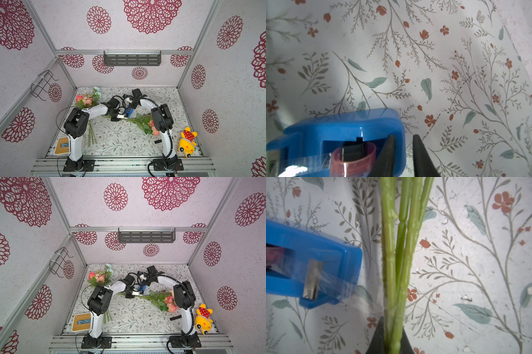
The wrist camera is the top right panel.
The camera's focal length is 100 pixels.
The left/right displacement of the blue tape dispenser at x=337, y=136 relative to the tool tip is 6.1 cm to the left.
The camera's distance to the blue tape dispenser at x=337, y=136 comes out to 9.4 cm.
